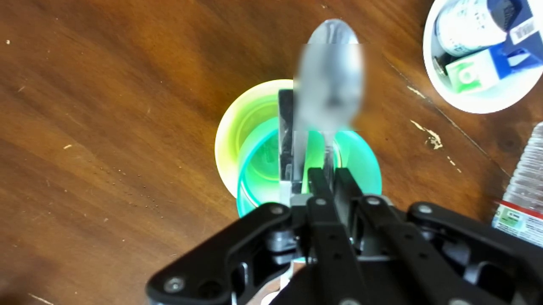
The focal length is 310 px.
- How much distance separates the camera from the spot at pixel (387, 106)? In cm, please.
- Around 33.0 cm
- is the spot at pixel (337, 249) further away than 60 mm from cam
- Yes
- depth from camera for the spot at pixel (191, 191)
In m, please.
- Around 0.315 m
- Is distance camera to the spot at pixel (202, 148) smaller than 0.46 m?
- Yes
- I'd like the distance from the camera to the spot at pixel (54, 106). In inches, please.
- Around 11.1 in
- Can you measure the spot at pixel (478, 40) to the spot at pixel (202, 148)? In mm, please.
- Around 274 mm
